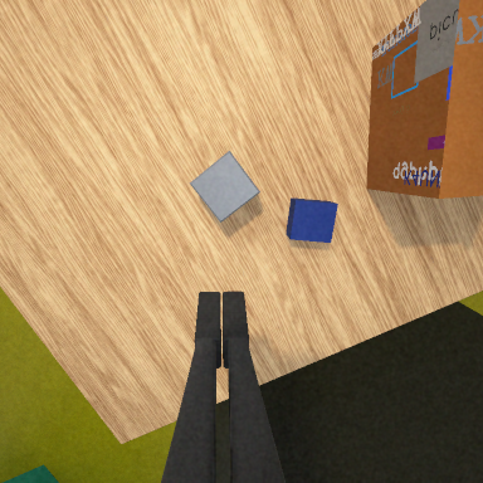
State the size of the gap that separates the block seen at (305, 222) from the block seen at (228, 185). 37 mm
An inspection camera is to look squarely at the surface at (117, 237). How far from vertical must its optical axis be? 0 degrees
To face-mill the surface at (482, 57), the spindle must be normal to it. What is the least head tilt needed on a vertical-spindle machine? 0 degrees
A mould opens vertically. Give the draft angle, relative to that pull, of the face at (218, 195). 90 degrees
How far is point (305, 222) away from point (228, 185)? 85 mm
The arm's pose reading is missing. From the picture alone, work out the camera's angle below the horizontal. 76 degrees
